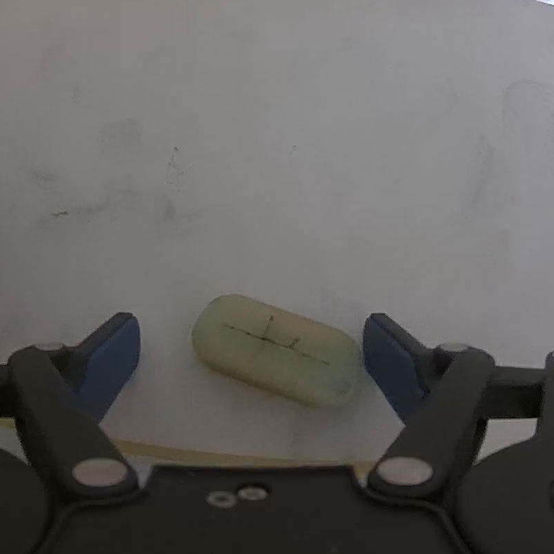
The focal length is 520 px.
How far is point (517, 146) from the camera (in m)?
0.221
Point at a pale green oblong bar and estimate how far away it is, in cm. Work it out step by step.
Location: (278, 358)
Endpoints: (195, 322), (361, 380)
Span in pixels = √((361 - 195)² + (380 - 322)²) = 176 px
Real span ≈ 5.4 cm
Depth = focal length · real span / span in pixels = 520 · 5.4 / 176 = 16.0 cm
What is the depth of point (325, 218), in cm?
19.6
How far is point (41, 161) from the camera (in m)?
0.214
